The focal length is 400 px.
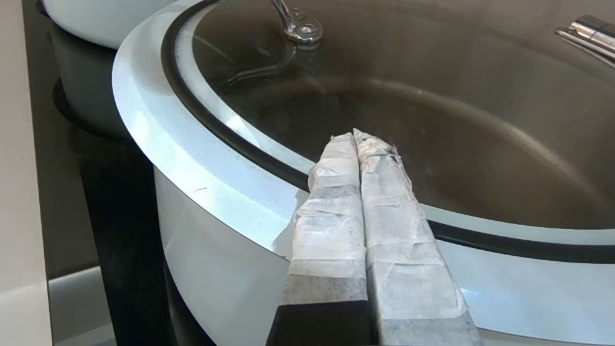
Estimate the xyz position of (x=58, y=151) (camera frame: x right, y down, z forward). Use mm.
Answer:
(-172, -15, 282)

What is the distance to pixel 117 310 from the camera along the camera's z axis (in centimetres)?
19.3

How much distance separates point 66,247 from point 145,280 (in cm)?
4.7

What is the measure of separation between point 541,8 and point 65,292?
0.45 m

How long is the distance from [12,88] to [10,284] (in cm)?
21.8

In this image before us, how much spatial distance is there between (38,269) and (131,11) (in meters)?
0.31

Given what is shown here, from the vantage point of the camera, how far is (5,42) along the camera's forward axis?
0.41m

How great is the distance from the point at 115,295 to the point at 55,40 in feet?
1.16

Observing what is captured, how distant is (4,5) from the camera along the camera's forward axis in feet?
1.59

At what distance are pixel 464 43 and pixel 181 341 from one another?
0.32 metres

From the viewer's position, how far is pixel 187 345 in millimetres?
186

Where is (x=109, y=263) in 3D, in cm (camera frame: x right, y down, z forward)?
(-10.4, 4.8, 21.4)

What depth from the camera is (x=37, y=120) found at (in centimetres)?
30.7

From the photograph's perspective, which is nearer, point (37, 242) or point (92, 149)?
point (37, 242)

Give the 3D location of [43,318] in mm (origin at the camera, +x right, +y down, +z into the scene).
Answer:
(-118, 65, 184)

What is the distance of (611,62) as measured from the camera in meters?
0.30

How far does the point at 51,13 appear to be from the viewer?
0.47 metres

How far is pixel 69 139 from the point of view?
0.969 feet

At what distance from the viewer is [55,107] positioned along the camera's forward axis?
32.5 cm
